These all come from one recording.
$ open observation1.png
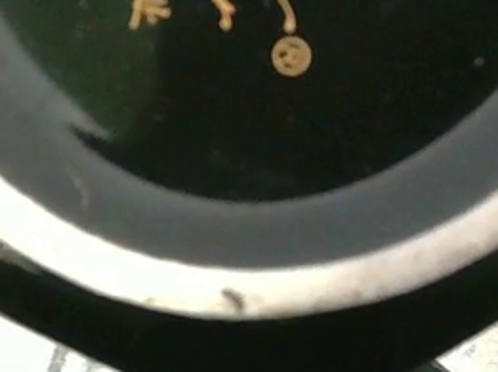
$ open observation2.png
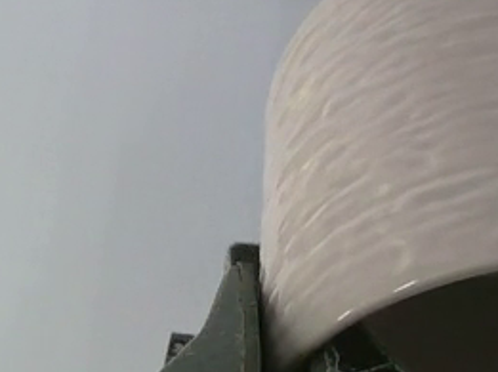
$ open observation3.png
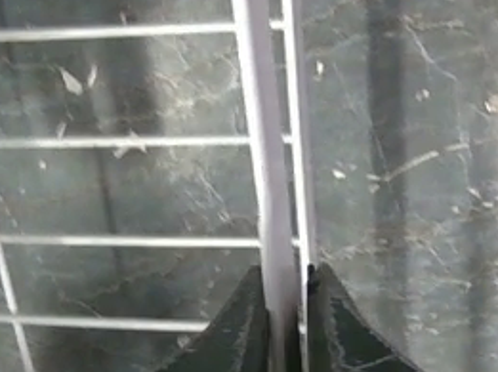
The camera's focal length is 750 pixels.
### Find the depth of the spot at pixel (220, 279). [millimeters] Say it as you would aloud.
two hundred forty-six millimetres

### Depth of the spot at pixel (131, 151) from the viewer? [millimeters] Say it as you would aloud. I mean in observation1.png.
seventy-four millimetres

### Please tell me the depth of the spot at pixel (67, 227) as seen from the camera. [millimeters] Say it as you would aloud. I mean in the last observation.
two hundred forty-nine millimetres

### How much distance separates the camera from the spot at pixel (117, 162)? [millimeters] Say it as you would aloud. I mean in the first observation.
seventy-three millimetres

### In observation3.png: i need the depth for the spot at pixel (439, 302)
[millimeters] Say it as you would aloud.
two hundred thirty-three millimetres

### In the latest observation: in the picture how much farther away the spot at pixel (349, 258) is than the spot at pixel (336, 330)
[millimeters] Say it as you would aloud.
one hundred twenty-seven millimetres

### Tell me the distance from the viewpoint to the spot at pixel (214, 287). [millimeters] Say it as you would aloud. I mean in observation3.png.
two hundred forty-seven millimetres

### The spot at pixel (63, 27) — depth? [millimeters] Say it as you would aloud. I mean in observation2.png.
nine hundred fifty-four millimetres

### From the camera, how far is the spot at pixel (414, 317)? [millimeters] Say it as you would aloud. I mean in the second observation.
one hundred sixty-five millimetres

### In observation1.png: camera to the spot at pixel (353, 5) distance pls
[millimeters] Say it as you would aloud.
seventy-three millimetres

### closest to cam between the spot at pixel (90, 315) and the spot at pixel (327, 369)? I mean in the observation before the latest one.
the spot at pixel (327, 369)

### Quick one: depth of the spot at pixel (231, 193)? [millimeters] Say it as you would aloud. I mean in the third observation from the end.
seventy-three millimetres

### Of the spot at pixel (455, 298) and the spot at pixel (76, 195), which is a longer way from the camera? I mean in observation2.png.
the spot at pixel (76, 195)

